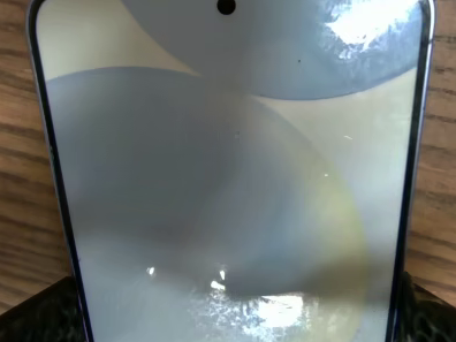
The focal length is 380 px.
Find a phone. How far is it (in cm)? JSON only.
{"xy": [233, 83], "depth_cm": 6.8}
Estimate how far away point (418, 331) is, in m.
0.082
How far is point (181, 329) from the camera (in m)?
0.090
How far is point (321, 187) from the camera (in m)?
0.075
